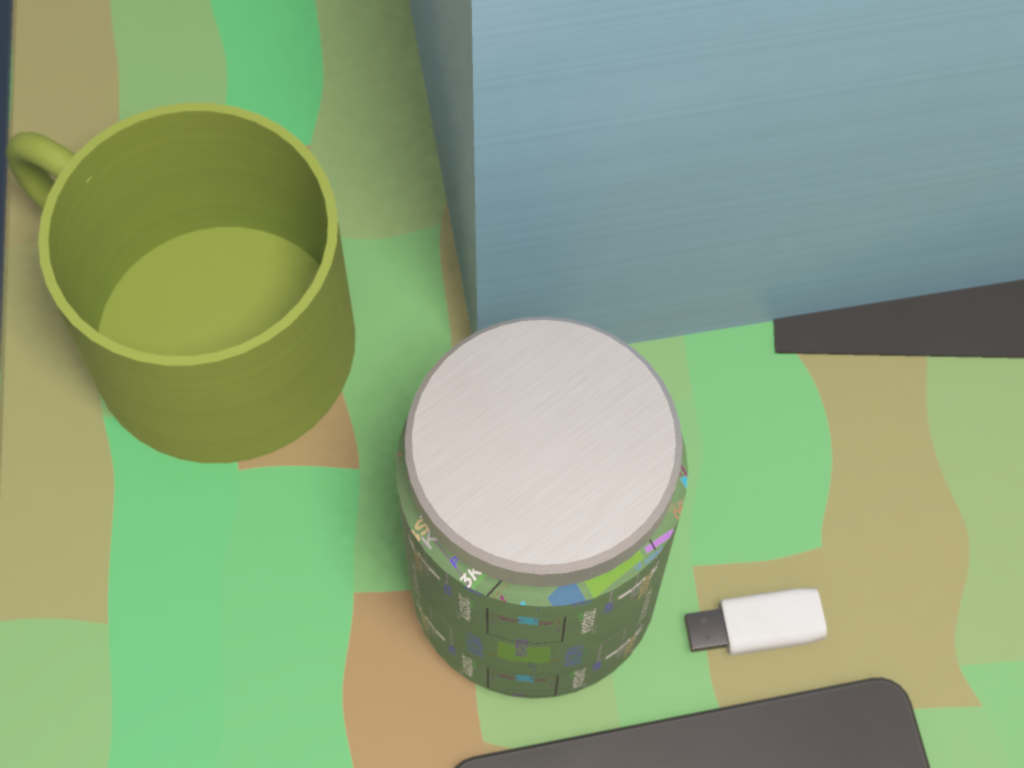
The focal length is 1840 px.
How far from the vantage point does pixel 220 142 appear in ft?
1.97

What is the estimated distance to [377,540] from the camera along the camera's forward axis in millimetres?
610

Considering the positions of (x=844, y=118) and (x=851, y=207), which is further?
(x=851, y=207)

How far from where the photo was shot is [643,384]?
496mm

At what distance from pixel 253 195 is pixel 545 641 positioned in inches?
7.85

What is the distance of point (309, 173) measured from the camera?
58.1 cm

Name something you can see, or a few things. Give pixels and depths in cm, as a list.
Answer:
- mug (197, 276): 64.4 cm

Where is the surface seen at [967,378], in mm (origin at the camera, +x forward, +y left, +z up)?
(636, -157, 2)

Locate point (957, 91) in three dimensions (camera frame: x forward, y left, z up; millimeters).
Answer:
(521, -126, 83)

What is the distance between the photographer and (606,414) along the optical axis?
0.49 meters

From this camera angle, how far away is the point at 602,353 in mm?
500

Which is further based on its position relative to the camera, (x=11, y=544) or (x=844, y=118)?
(x=11, y=544)

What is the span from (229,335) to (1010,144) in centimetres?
26.6

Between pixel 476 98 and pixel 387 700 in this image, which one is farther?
pixel 387 700

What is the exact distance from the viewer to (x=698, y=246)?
581mm

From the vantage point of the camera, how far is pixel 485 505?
482 millimetres

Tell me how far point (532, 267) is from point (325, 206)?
0.222 ft

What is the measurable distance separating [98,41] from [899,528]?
0.34 meters
